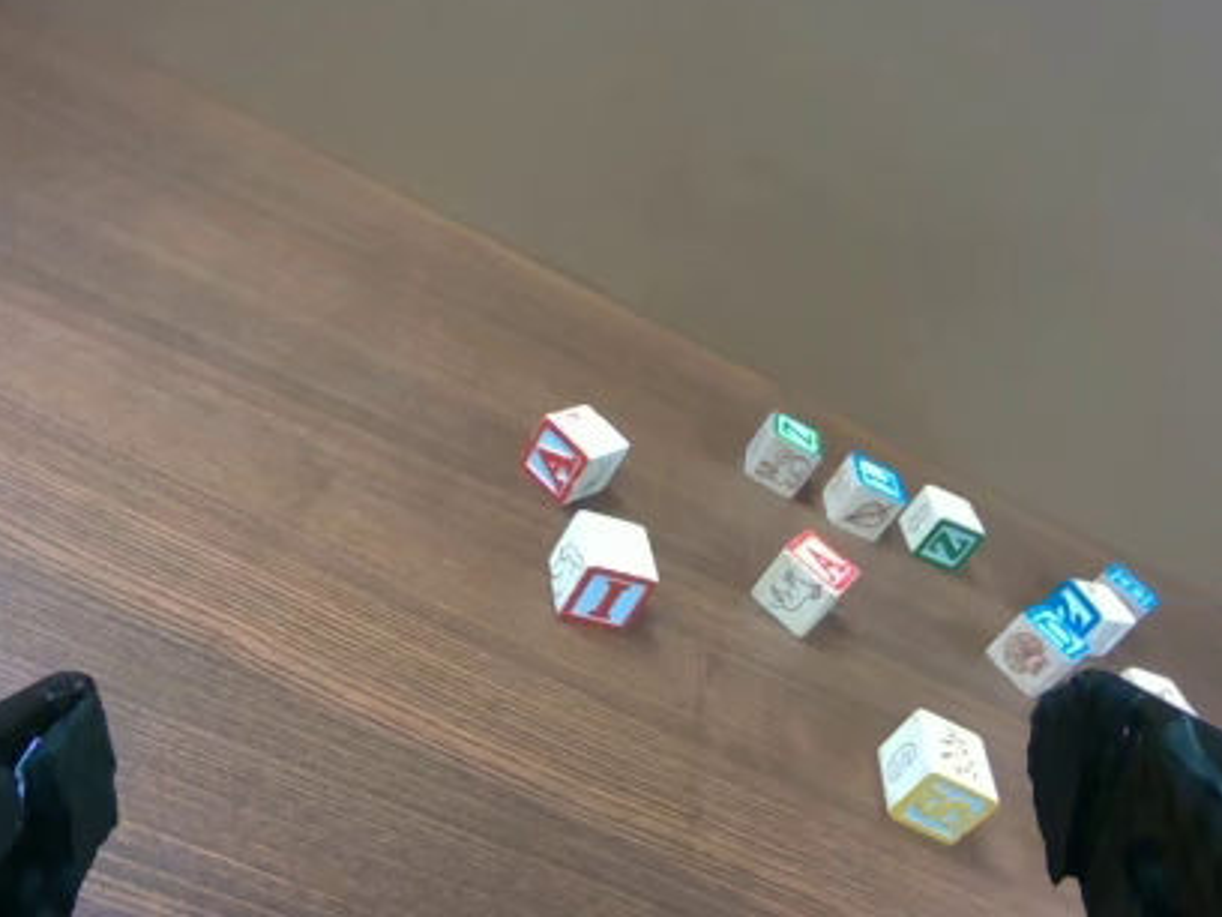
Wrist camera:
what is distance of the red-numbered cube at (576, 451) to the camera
around 41.3 centimeters

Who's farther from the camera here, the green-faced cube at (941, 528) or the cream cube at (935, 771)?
the green-faced cube

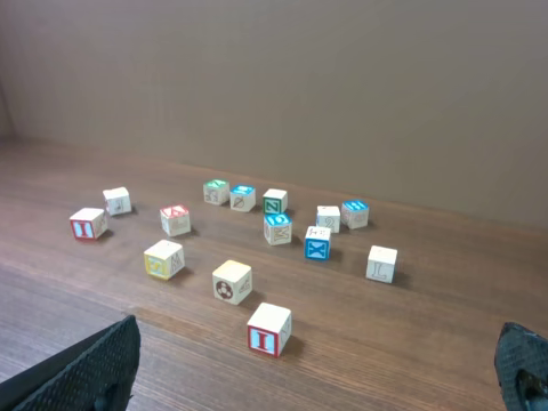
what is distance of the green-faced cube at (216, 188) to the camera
around 58.7 centimeters

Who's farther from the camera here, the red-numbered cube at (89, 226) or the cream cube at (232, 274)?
the red-numbered cube

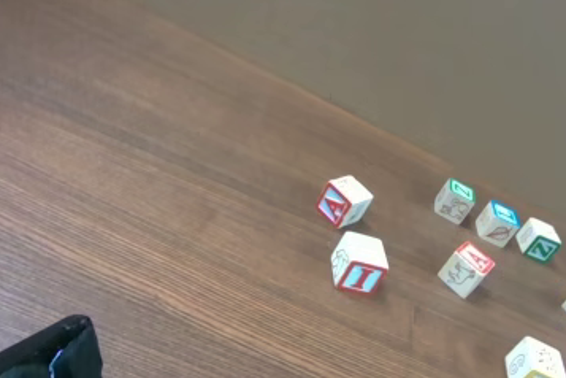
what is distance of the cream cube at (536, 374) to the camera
around 34.6 centimeters

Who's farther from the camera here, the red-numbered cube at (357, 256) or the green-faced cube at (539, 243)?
the green-faced cube

